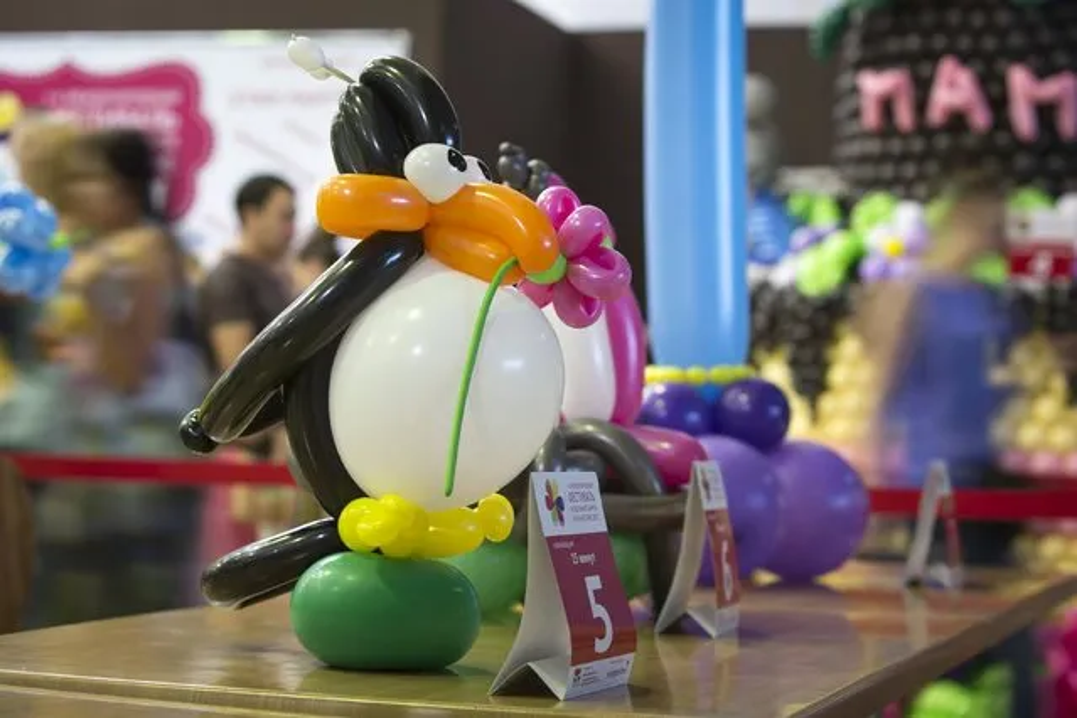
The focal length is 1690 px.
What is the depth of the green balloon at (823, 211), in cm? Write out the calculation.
Opposite edges: (825, 193), (825, 228)
True size ~ 12.2 cm
Size in pixels = 228 - 193 = 35 px
Distance = focal length * true size / size in pixels = 1690 * 12.2 / 35 = 589.1 cm
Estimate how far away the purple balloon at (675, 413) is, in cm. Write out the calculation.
Opposite edges: (642, 399), (712, 415)
True size ~ 10.7 cm
Size in pixels = sqrt((712 - 642)**2 + (415 - 399)**2) = 72 px
Distance = focal length * true size / size in pixels = 1690 * 10.7 / 72 = 251.2 cm
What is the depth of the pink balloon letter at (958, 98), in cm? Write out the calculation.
Opposite edges: (945, 55), (945, 124)
True size ~ 23.0 cm
Size in pixels = 124 - 55 = 69 px
Distance = focal length * true size / size in pixels = 1690 * 23.0 / 69 = 563.3 cm
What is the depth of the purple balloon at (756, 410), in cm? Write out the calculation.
Opposite edges: (714, 414), (790, 414)
True size ~ 11.8 cm
Size in pixels = 790 - 714 = 76 px
Distance = focal length * true size / size in pixels = 1690 * 11.8 / 76 = 262.4 cm
